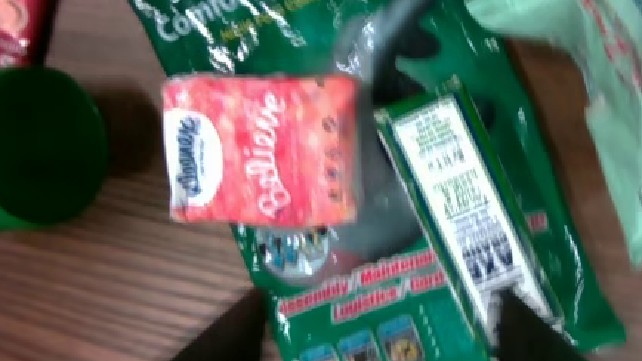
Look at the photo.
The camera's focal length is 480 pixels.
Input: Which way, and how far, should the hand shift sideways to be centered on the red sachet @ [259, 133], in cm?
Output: left 4.4
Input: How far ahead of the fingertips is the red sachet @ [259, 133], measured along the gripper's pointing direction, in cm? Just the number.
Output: 8.4
